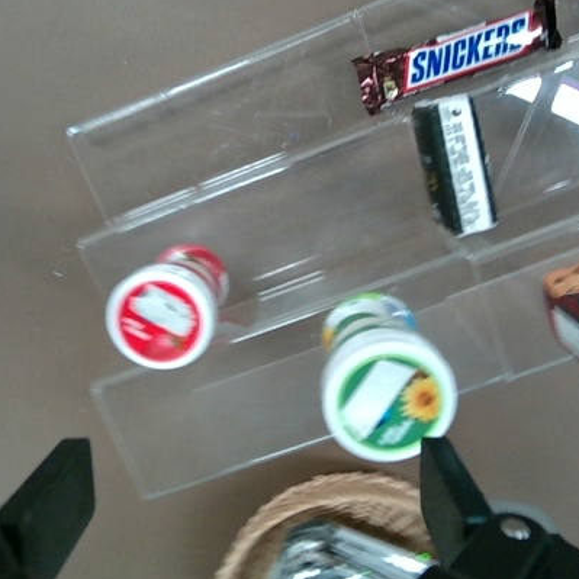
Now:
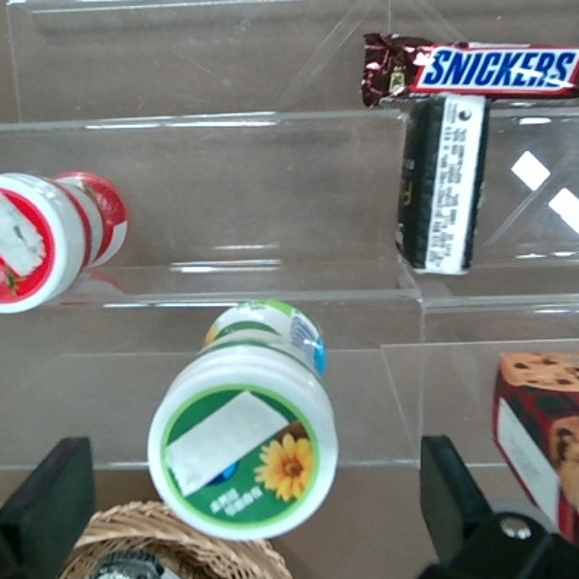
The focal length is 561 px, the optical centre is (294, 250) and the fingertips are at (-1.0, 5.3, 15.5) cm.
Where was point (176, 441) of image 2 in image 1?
[346, 407]
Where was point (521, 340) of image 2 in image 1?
[554, 257]
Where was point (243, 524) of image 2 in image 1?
[406, 446]
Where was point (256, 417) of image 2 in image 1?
[391, 374]
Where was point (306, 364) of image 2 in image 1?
[405, 329]
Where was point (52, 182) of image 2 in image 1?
[173, 262]
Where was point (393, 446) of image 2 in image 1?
[486, 369]
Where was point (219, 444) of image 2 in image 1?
[374, 399]
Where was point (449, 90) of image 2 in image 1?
[434, 82]
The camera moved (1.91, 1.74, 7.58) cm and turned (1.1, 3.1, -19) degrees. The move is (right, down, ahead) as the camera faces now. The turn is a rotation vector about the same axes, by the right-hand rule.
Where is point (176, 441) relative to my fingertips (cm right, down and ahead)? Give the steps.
Match in image 1: (346, 407)
Lens distortion: small
Without the rotation = (346, 407) rotated by (-1.1, -3.1, 19) degrees = (260, 422)
Parallax in x = 260 - 176 = 84 px
Pixels from centre = 260 - 294 = -34 px
Depth = (focal length · move right - pixels from centre · move ahead) / parallax = (561 · 1.91 - (-34) · 7.58) / 84 = (1071.51 - (-257.72)) / 84 = 1329.23 / 84 = 15.8 cm
Right of the camera = (x - centre x) · depth / focal length = (176 - 294) · 15.8 / 561 = -3.3 cm
Down from the camera = (y - centre y) · depth / focal length = (441 - 250) · 15.8 / 561 = 5.4 cm
Offset = (right, down, depth) - fingertips = (-3.3, 5.4, 15.8) - (-1.0, 5.3, 15.5) = (-2.3, 0.1, 0.3) cm
Would closing now pinch that exact spot? maybe
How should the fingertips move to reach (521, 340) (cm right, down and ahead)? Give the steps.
Match in image 1: (554, 257)
Lens distortion: small
Without the rotation = (554, 257) rotated by (-1.1, -3.1, 19) degrees = (501, 345)
Parallax in x = 501 - 521 = -20 px
Pixels from centre = 501 - 294 = 207 px
Depth = (focal length · move right - pixels from centre · move ahead) / parallax = (561 · 1.91 - 207 · 7.58) / (-20) = (1071.51 - 1569.06) / (-20) = -497.55 / (-20) = 24.9 cm
Right of the camera = (x - centre x) · depth / focal length = (521 - 294) · 24.9 / 561 = 10.1 cm
Down from the camera = (y - centre y) · depth / focal length = (340 - 250) · 24.9 / 561 = 4.0 cm
Offset = (right, down, depth) - fingertips = (10.1, 4.0, 24.9) - (-1.0, 5.3, 15.5) = (11.1, -1.3, 9.4) cm
Would closing now pinch that exact spot? no
